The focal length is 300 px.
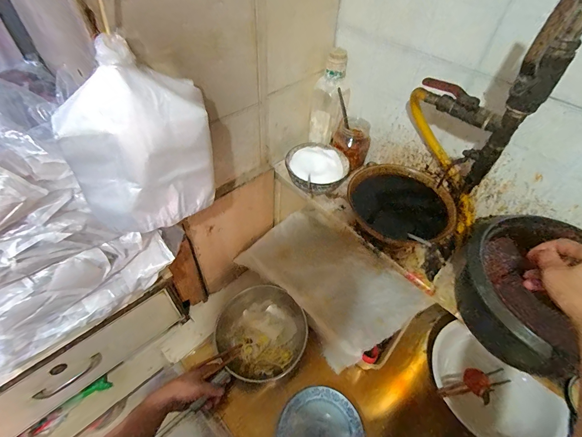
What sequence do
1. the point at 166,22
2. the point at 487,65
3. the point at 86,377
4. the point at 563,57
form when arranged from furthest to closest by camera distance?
the point at 86,377 > the point at 487,65 > the point at 166,22 > the point at 563,57

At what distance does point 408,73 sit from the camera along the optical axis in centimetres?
58.6

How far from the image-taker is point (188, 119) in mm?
435

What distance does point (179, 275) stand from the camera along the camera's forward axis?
0.735m

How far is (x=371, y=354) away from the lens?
0.643 meters

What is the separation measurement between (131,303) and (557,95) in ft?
2.653

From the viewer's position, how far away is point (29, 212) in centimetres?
43.2

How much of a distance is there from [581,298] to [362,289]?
0.484 m

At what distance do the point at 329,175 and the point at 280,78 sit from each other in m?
0.222

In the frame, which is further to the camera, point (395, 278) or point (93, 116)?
point (395, 278)

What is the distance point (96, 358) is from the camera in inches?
24.44

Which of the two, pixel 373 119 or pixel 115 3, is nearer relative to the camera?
pixel 115 3

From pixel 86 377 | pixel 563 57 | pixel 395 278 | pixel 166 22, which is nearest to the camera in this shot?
pixel 563 57

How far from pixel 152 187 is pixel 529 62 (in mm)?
508

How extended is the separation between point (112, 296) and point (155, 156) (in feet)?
1.004

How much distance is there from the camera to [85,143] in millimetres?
399

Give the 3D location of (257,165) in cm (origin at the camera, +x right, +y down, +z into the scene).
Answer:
(-8.1, -12.9, 72.3)

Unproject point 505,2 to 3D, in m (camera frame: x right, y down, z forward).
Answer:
(0.312, -0.314, 0.436)

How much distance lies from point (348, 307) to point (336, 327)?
0.065 m

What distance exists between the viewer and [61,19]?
35.58 inches

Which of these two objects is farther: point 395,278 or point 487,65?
point 395,278

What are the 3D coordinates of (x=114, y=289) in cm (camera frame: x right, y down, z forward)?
(-33.6, 13.5, 57.0)

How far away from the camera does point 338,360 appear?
0.695 metres
